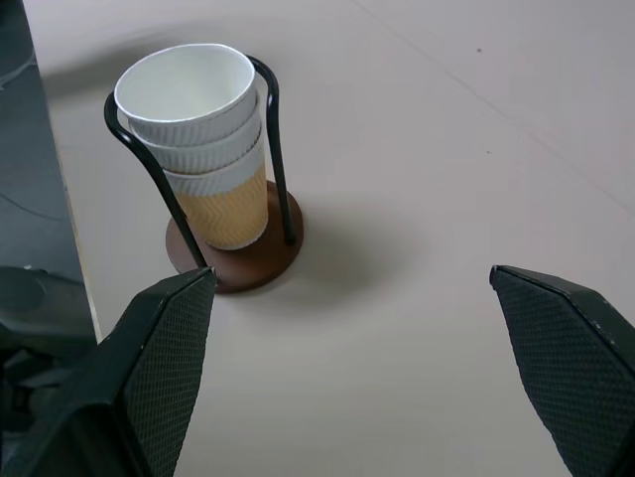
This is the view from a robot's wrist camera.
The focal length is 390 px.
(1) Given 8.4 in, is the spot at pixel (68, 200) nearer the camera than that?
A: Yes B: No
Solution: B
(2) Given 2 in, is the spot at pixel (573, 324) nearer the camera than that?
A: Yes B: No
Solution: B
(3) Given 20 in, is the spot at pixel (344, 261) nearer the camera than that?
A: Yes B: No
Solution: A
(4) Given 7.5 in, is the spot at pixel (523, 285) nearer the camera than that?
A: No B: Yes
Solution: B
(5) Given 20 in, is the spot at pixel (239, 293) nearer the camera than that?
A: No B: Yes
Solution: B
(6) Given 28 in, is the spot at pixel (303, 269) nearer the camera than that?
A: No B: Yes
Solution: B
(7) From where this photo was taken, how far away is the spot at pixel (232, 215)?
A: 5 in B: 10 in C: 3 in
Solution: B
